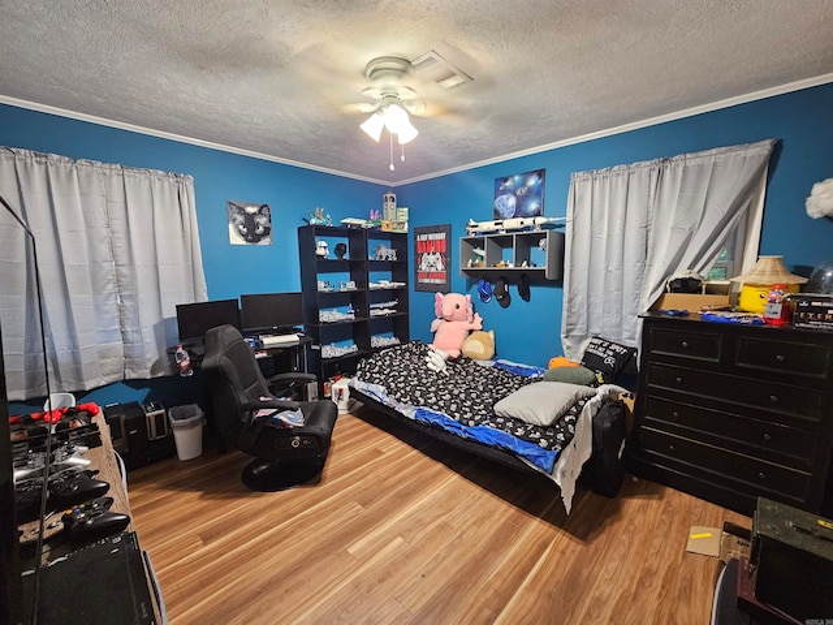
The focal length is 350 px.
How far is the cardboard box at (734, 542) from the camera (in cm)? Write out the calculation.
Edge pixels: (726, 520), (726, 562)
True span: about 16.2 cm
Apparent span = 562 - 520 = 42 px
Distance from the camera = focal length * true span / apparent span = 350 * 16.2 / 42 = 135.0 cm
